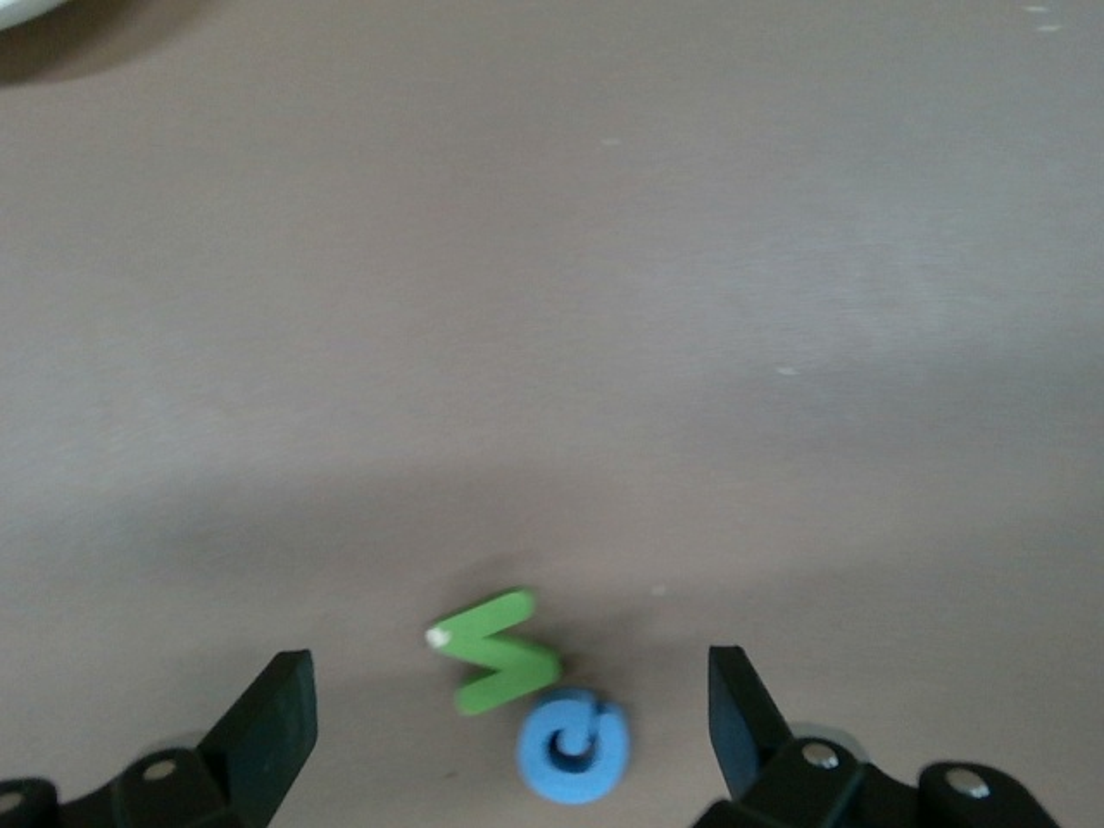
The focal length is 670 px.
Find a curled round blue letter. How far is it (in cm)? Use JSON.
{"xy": [573, 742], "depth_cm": 19.6}
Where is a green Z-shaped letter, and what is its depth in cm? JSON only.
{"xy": [523, 668], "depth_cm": 19.6}
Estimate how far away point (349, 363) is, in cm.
20.4
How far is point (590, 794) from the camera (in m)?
0.20
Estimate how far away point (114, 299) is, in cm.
20.5
